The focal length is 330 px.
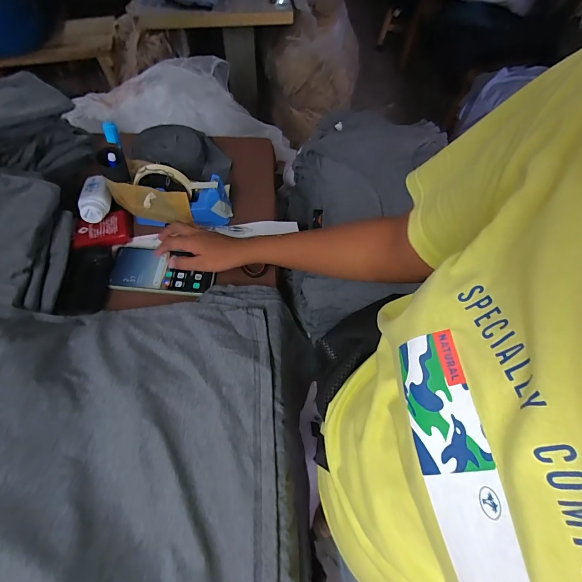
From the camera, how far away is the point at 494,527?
6.13 inches

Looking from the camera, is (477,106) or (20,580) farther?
(477,106)

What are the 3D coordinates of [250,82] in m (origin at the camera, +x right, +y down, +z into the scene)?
(-0.182, -0.949, 1.494)

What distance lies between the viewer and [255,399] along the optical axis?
440 millimetres

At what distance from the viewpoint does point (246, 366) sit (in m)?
0.449

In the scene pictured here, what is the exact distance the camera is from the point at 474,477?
0.170 m

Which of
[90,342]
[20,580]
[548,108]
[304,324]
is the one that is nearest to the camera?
[548,108]

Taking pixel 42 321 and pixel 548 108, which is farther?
pixel 42 321

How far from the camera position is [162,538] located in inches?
14.63

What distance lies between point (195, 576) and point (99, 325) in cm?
33.0

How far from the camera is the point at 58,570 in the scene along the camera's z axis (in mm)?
317

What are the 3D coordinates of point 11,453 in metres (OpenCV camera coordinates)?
(-0.314, 0.182, 0.369)

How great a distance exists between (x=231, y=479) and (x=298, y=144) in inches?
52.20

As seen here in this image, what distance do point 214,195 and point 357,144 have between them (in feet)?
1.157

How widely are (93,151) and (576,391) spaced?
2.466 ft

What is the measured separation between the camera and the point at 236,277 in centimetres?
53.0

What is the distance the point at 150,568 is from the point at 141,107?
0.811 meters

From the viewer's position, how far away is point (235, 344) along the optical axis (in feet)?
1.541

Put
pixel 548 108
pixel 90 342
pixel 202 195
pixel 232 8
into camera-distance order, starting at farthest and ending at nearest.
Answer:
pixel 232 8
pixel 202 195
pixel 90 342
pixel 548 108

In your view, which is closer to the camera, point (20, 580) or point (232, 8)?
point (20, 580)

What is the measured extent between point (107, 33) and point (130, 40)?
0.101 metres

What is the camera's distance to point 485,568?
15.4 cm

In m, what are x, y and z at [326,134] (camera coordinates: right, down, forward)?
(0.077, -0.340, 0.715)
